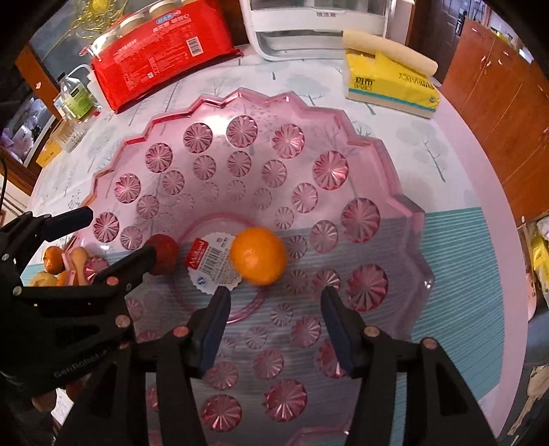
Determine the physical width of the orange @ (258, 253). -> 3.9 cm
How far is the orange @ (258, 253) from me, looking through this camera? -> 12.8 cm
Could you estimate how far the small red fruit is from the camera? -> 15.3 cm
